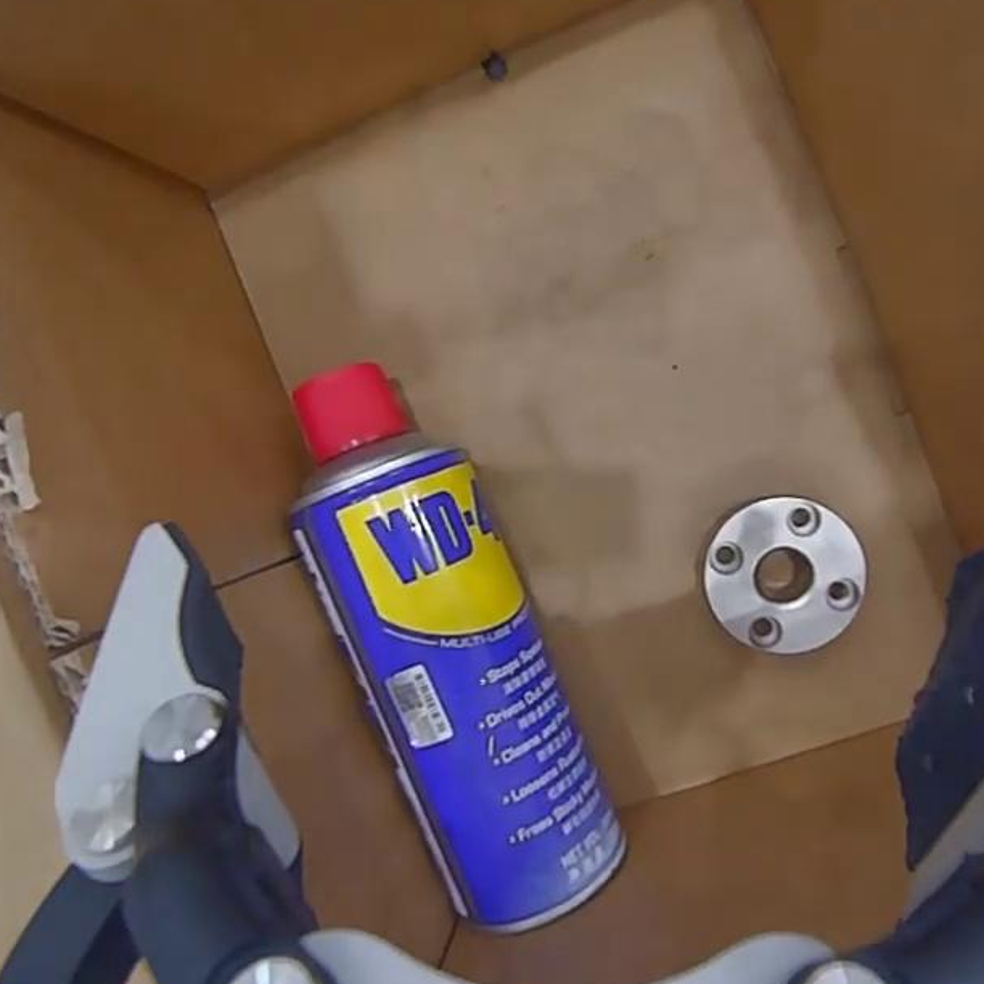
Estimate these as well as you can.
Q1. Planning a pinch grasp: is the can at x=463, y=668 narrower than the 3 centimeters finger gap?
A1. no

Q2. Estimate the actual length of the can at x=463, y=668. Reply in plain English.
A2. around 19.8 centimeters

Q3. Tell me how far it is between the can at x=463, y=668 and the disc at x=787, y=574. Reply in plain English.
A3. I get 12.1 centimeters.

